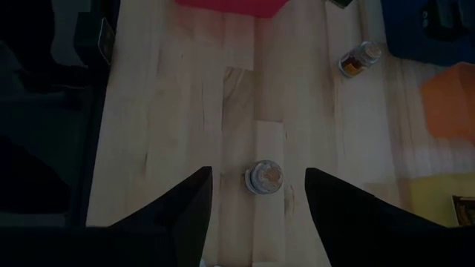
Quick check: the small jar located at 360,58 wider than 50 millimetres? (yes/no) no
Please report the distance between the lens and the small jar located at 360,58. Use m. Approximately 0.371 metres.
